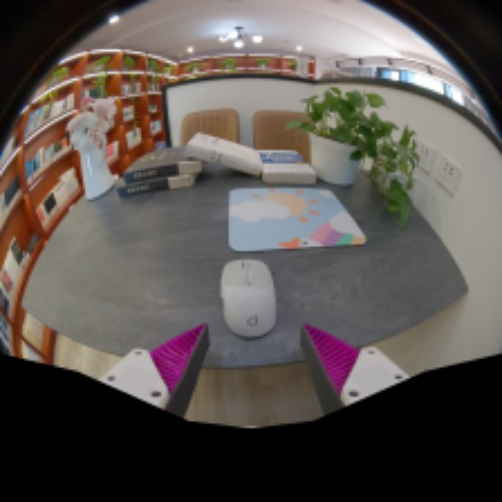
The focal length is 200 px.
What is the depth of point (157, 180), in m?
0.454
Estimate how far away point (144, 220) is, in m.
0.376
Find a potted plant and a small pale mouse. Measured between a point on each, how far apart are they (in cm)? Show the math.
Potted plant: pixel (344, 135), depth ≈ 32.9 cm
Small pale mouse: pixel (247, 292), depth ≈ 21.3 cm
Difference across the image ≈ 35.3 cm
Depth difference = 32.9 - 21.3 = 11.6 cm
Total distance = √(difference across the image² + depth difference²) = √(35.3² + 11.6²) = 37.2 cm
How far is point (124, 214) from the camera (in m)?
0.401
